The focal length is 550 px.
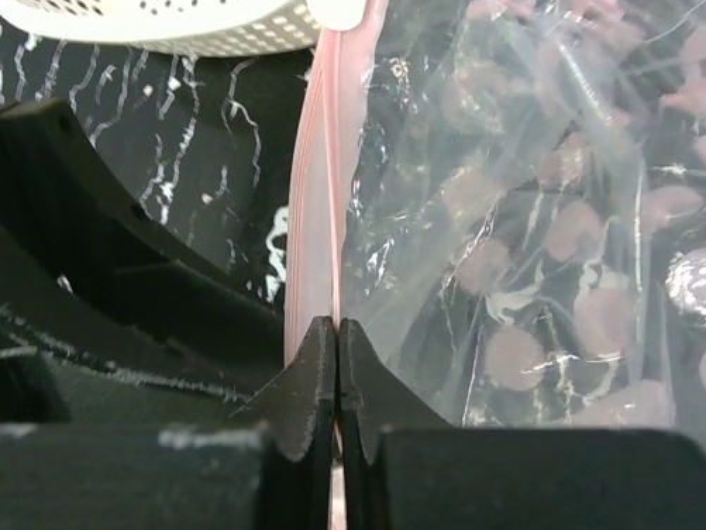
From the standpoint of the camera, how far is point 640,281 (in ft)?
0.843

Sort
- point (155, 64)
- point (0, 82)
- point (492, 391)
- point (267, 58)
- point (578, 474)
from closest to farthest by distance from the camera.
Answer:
point (578, 474)
point (492, 391)
point (267, 58)
point (155, 64)
point (0, 82)

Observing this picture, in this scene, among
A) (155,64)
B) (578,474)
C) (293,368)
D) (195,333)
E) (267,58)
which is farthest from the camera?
(155,64)

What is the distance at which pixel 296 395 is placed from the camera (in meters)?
0.094

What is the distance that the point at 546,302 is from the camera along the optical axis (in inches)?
10.60

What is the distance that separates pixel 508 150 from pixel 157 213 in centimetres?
21.9

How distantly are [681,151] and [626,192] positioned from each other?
0.029 meters

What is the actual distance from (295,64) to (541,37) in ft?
0.456

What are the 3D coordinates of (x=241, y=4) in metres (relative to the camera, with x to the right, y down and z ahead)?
(-0.049, -0.114, 0.238)

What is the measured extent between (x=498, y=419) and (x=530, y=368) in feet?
0.098

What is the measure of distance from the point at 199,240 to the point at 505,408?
0.202 m

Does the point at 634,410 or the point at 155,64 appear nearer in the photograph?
the point at 634,410

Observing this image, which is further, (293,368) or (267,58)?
(267,58)

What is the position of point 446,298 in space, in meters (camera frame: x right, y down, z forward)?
(0.048, 0.017, 0.285)

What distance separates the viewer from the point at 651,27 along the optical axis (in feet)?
0.858

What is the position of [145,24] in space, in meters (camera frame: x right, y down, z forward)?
(-0.097, -0.113, 0.255)

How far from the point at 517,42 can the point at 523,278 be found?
119 mm

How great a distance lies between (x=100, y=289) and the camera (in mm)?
160

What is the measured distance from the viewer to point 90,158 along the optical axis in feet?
0.516

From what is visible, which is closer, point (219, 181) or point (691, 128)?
point (691, 128)

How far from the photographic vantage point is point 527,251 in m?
0.274

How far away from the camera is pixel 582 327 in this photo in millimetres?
263

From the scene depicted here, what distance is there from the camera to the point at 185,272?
161mm
